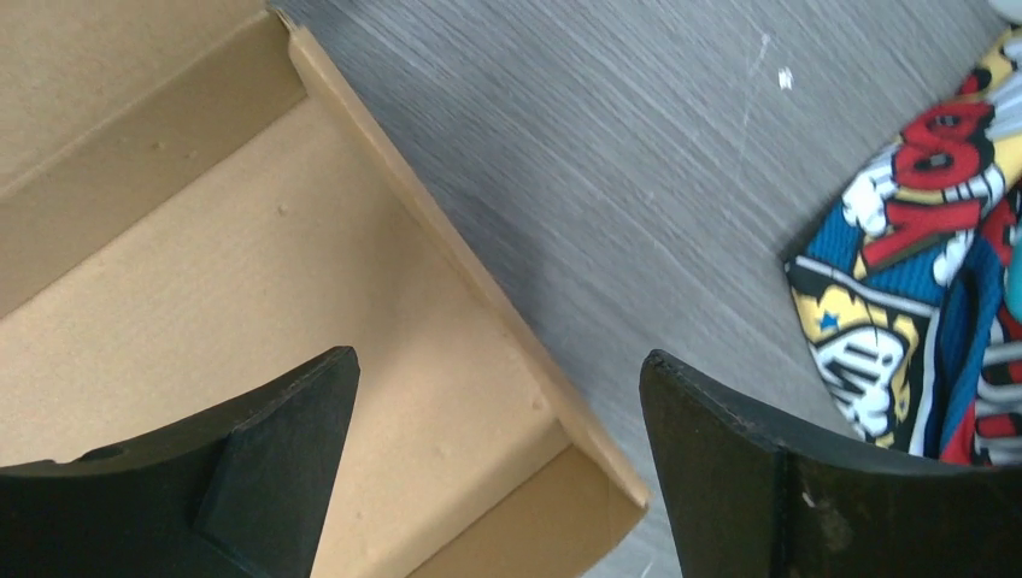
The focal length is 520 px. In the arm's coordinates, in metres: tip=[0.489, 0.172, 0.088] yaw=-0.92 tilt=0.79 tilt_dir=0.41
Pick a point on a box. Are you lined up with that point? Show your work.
Box: at (228, 237)
Going straight down, the gripper lands at: (456, 321)
Offset right in the picture ≈ -0.085 m
Offset up in the picture ≈ 0.035 m
Picture right, in the arm's axes = (cos(yaw), sin(yaw)) = (cos(-0.92), sin(-0.92)) = (0.606, -0.796)
Picture up, in the arm's axes = (-sin(yaw), cos(yaw)) = (0.796, 0.606)
Move = offset right * picture right + offset up * picture up = -0.085 * (0.606, -0.796) + 0.035 * (0.796, 0.606) = (-0.024, 0.089) m
Target = tip + move = (0.489, 0.172) + (-0.024, 0.089) = (0.465, 0.261) m
Distance to move = sqrt((-0.024)^2 + 0.089^2) = 0.092 m
Lined up (within 0.02 m)? 0.092 >= 0.02, so no
